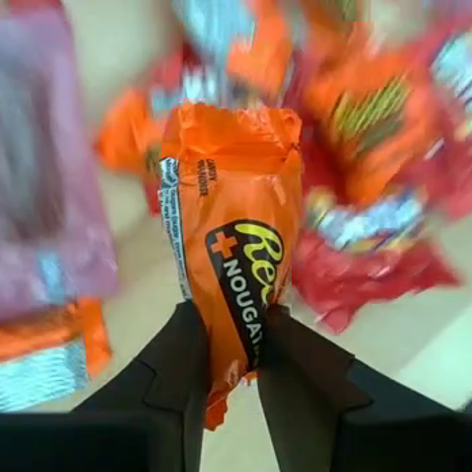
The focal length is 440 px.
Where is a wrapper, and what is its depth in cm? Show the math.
Position in the image: (229, 162)
Endpoints: (229, 109), (233, 387)
Span in pixels = sqrt((233 - 229)**2 + (387 - 109)**2) = 278 px
True span ~ 5.9 cm
Distance from the camera = focal length * true span / span in pixels = 440 * 5.9 / 278 = 9.3 cm
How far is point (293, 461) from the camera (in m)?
0.07
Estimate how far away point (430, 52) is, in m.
0.20
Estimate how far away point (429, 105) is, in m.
0.19
